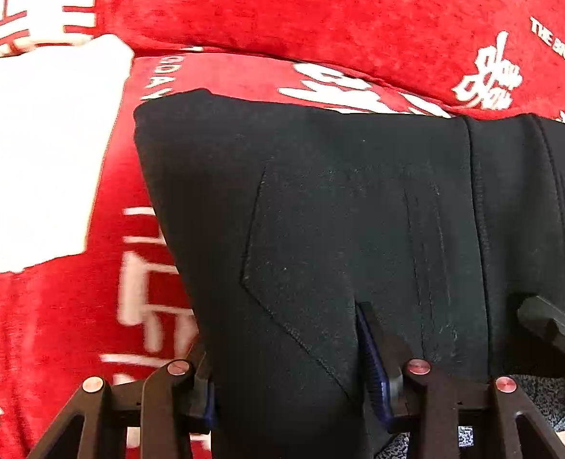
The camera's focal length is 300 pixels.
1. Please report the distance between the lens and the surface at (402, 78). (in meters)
0.436 m
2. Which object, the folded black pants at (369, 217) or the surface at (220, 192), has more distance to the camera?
the folded black pants at (369, 217)
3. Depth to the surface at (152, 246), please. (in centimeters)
20.9 cm
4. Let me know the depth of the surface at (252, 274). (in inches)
3.8 in
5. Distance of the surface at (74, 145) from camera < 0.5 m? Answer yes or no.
yes
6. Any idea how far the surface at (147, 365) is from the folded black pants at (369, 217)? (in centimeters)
16.9 cm
